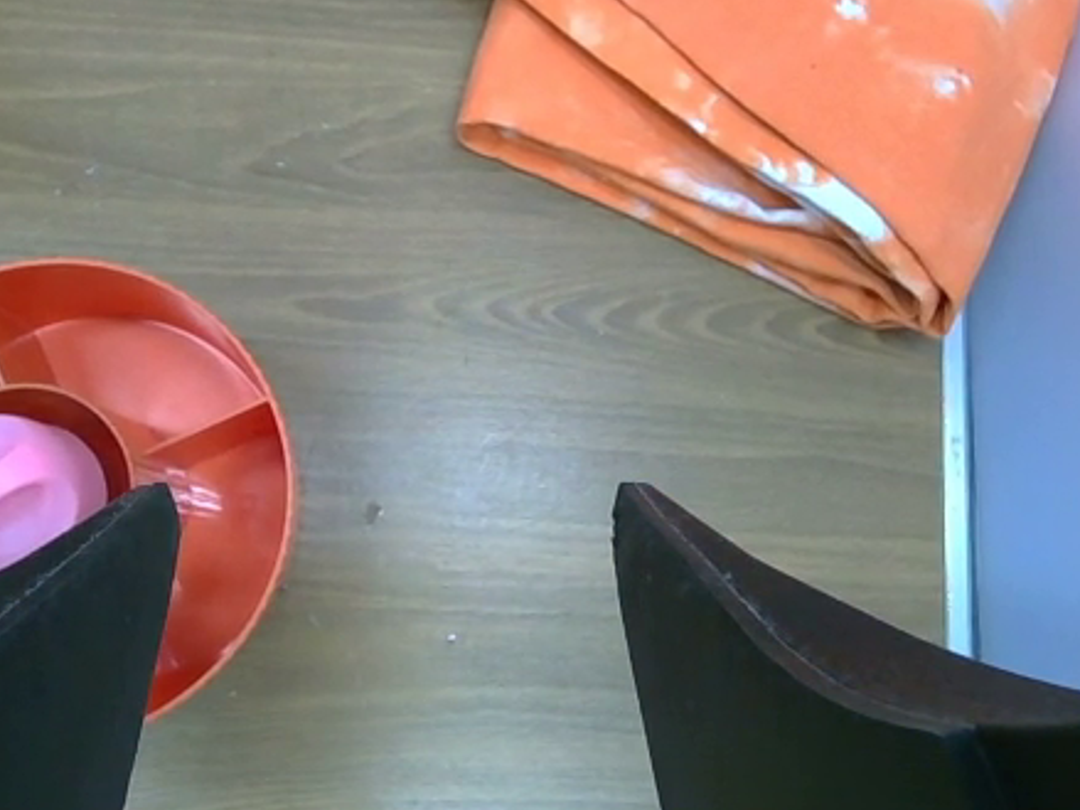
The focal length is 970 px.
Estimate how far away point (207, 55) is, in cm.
42.1
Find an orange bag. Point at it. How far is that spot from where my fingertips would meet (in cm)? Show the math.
Where the fingertips would meet: at (390, 507), depth ≈ 14.9 cm
Orange bag: at (781, 28), depth ≈ 40.3 cm
Forward = object depth - fingertip depth = 40.3 - 14.9 = 25.4 cm
Right of the fingertips ≈ 15.3 cm
Down from the fingertips ≈ -16.7 cm
Distance = √(forward² + right² + down²) = √(25.4² + 15.3² + (-16.7)²) = 34.0 cm
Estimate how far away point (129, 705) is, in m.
0.125
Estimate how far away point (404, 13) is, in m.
0.431
